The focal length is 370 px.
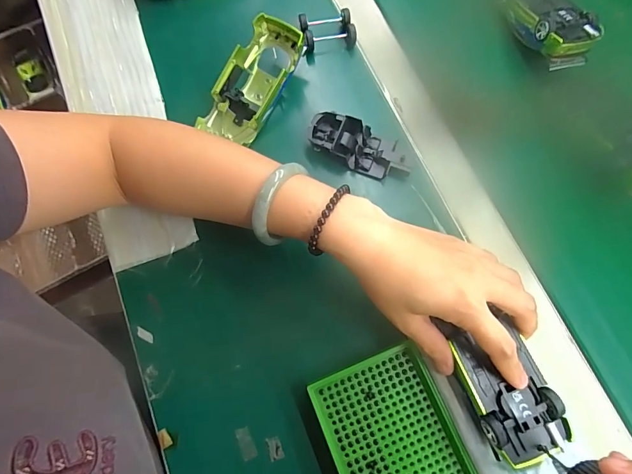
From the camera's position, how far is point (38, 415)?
184 millimetres

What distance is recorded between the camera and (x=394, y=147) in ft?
1.17

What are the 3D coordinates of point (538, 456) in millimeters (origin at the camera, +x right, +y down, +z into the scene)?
(151, 148, 250)

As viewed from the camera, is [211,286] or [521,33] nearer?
[211,286]

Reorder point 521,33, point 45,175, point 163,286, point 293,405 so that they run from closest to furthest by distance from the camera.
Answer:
point 45,175 → point 293,405 → point 163,286 → point 521,33

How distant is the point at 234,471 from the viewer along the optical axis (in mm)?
288

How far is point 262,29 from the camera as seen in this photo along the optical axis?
363 millimetres

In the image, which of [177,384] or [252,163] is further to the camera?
[177,384]

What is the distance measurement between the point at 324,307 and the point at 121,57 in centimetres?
33.0

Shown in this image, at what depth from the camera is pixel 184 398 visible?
30.3 centimetres

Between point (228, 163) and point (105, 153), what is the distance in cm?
9.1

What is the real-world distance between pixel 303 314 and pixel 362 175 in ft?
0.47

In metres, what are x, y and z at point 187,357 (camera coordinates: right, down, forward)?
(-0.106, 0.100, 0.311)

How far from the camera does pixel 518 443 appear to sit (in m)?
0.25

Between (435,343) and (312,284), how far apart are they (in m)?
0.11

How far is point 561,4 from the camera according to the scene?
36.8 cm

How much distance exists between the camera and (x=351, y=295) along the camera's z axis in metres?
0.32

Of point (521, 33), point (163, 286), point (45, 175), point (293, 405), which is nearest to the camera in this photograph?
point (45, 175)

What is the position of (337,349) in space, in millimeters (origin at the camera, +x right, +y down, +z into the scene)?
(17, 92, 306)

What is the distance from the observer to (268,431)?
11.56 inches

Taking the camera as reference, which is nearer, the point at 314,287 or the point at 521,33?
the point at 314,287

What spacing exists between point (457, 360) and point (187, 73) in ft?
1.54

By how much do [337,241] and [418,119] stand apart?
0.885 feet
